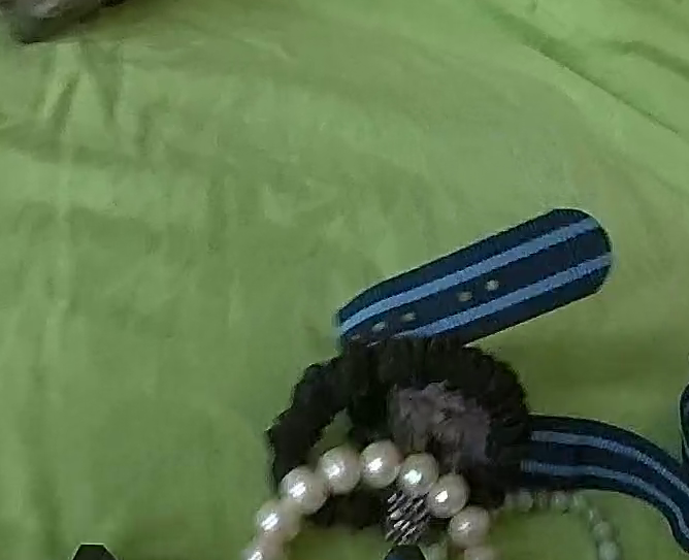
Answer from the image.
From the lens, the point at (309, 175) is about 19.5 cm away.
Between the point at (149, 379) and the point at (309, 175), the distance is 8.6 cm.
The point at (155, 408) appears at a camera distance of 13.4 cm.
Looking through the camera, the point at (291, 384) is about 15.0 cm away.
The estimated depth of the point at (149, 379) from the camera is 13.8 cm.
